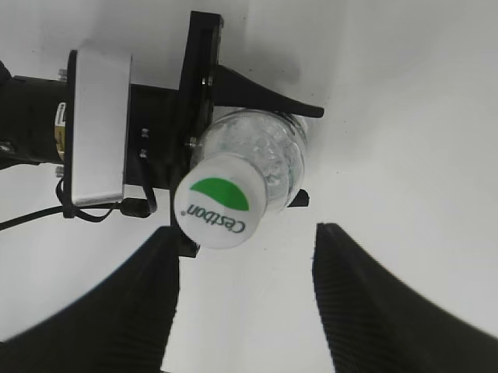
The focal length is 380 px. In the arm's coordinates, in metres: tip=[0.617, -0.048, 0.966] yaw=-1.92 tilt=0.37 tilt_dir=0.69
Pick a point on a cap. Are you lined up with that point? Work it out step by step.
Cap: pixel (219, 200)
Going straight down, the gripper lands at: (278, 208)
Error right in the image ≈ -0.010 m
Error up in the image ≈ 0.016 m
Image right, in the arm's axes = (cos(yaw), sin(yaw)) = (cos(-1.92), sin(-1.92)) = (-0.342, -0.940)
Image up, in the arm's axes = (-sin(yaw), cos(yaw)) = (0.940, -0.342)
Move = error right * image right + error up * image up = -0.010 * (-0.342, -0.940) + 0.016 * (0.940, -0.342) = (0.018, 0.004) m
Target = tip + move = (0.617, -0.048) + (0.018, 0.004) = (0.635, -0.044) m
Distance to move = sqrt(0.018^2 + 0.004^2) = 0.018 m
Lined up (within 0.02 m)? 0.018 < 0.02, so yes
